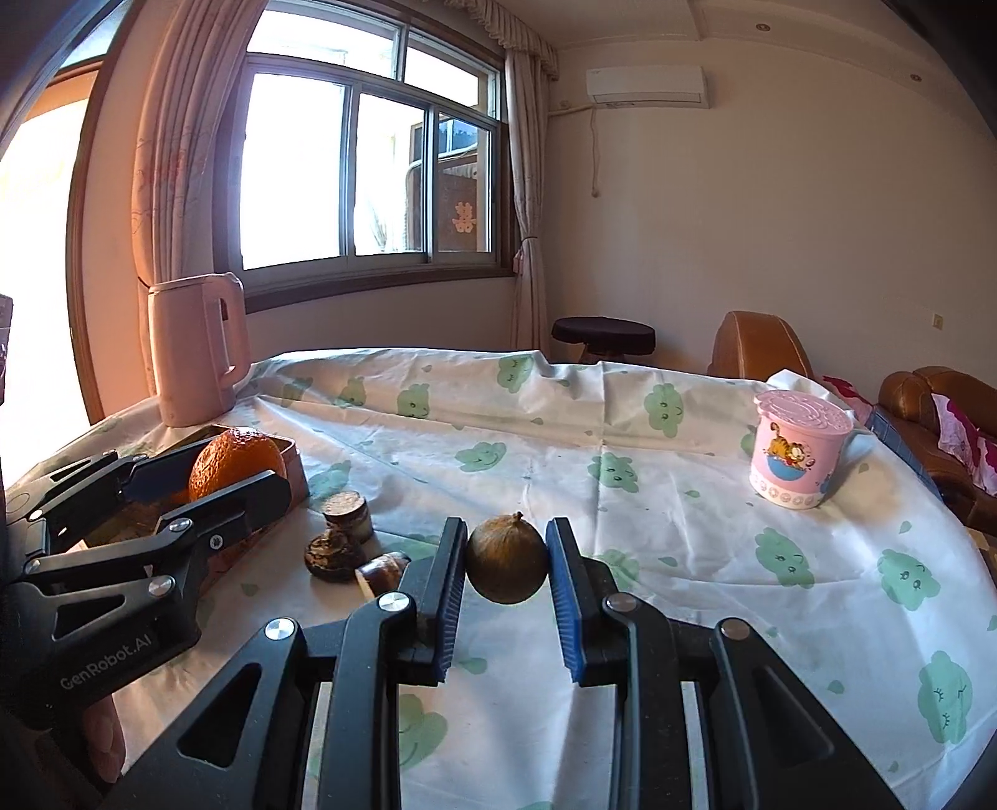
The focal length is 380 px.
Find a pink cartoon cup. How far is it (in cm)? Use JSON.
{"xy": [801, 434], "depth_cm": 24.2}
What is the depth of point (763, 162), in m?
1.457
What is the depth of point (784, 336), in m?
1.048
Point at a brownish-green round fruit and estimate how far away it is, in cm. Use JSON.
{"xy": [506, 561], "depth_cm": 10.3}
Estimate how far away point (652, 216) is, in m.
1.999
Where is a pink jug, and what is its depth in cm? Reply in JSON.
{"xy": [199, 344], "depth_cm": 40.8}
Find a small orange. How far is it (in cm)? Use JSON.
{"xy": [233, 457], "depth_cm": 11.5}
